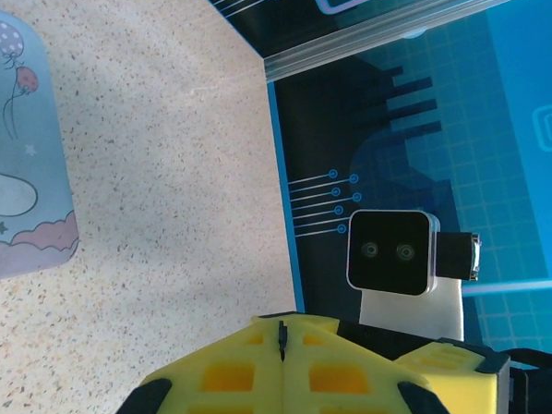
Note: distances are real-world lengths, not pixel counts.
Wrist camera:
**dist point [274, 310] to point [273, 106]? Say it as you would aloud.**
Forty-three centimetres

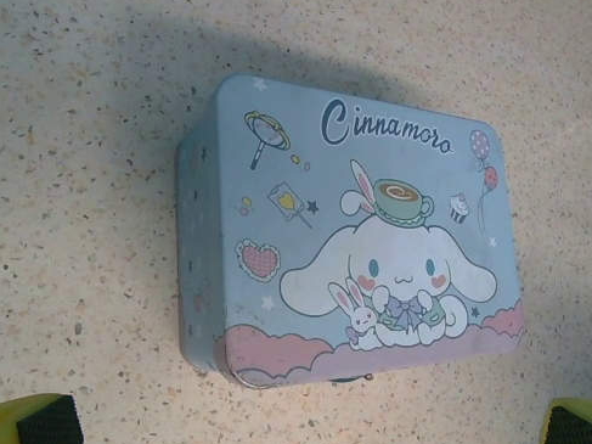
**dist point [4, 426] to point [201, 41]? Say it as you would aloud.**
Twenty-five centimetres

